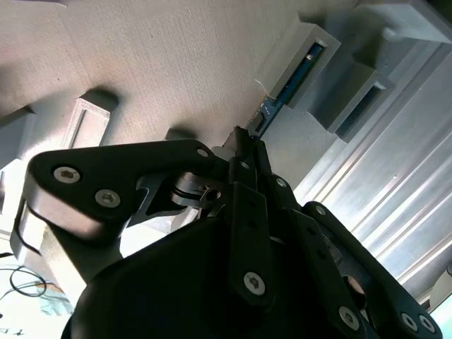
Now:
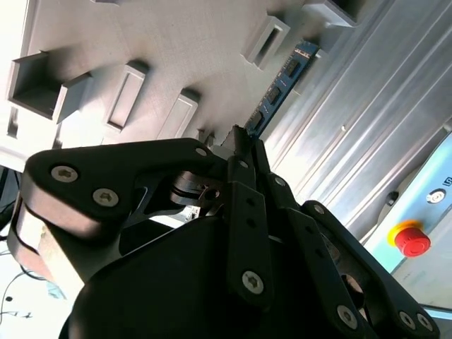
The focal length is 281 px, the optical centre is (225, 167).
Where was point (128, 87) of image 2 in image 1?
[87, 129]
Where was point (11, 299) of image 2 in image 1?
[2, 316]
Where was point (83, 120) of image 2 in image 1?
hidden
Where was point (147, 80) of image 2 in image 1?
[117, 117]
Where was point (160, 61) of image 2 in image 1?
[135, 89]
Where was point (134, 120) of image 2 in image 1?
hidden
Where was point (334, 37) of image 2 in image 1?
[397, 54]
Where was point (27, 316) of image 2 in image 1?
[19, 333]
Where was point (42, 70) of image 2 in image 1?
out of view
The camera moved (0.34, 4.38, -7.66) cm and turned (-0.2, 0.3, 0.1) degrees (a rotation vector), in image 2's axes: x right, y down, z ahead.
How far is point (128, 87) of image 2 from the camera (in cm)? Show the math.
Match in image 1: (87, 129)
Lens distortion: small
Corrected for the turn = (87, 129) rotated by (0.2, -0.3, -0.1) degrees = (85, 128)
Disparity in x = 85 − 128 = -43 px
Pixels from centre = 85 − 225 = -140 px
Depth = (focal length × move right − pixels from centre × move ahead) ÷ disparity = (281 × 0.34 − (-140) × (-7.66)) ÷ (-43) = (95.54 − 1072.4) ÷ (-43) = -976.86 ÷ (-43) = 22.7 cm
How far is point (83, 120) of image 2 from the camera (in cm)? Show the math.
Match in image 1: hidden, so can't triangulate
Estimated depth ≈ 24.9 cm
